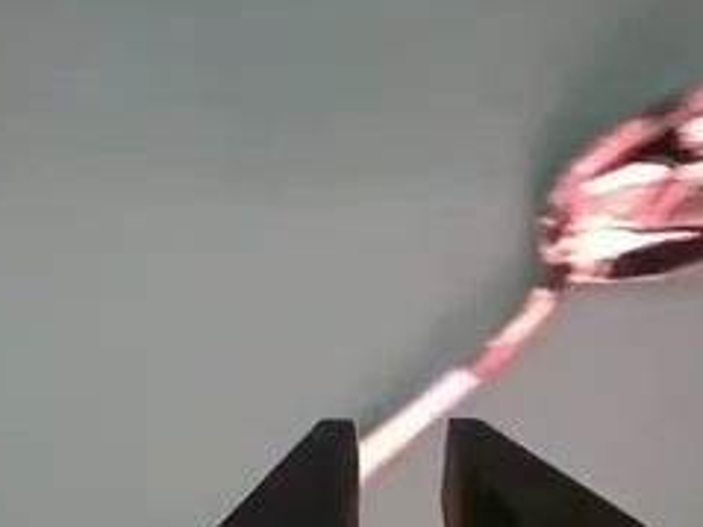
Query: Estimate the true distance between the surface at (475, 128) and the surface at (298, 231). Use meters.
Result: 0.035 m
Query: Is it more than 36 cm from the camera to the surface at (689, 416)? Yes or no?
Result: no
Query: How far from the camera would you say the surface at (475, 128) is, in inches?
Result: 6.2 in
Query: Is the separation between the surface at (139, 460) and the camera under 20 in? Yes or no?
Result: yes
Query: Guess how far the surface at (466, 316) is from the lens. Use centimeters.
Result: 17.7 cm
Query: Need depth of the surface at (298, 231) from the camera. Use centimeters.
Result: 16.7 cm
